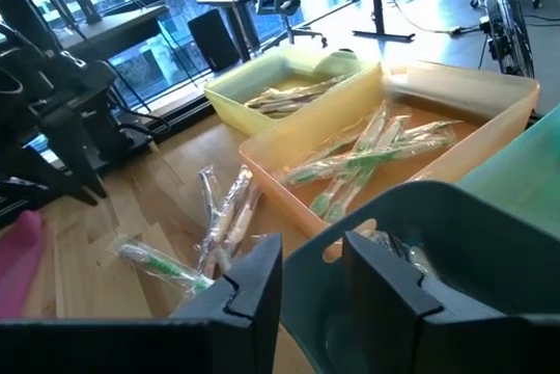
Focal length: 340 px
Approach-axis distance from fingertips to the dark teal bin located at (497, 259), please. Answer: approximately 8.7 centimeters
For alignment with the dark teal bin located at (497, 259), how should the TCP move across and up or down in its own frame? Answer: 12.4 centimeters to the right and 6.2 centimeters down
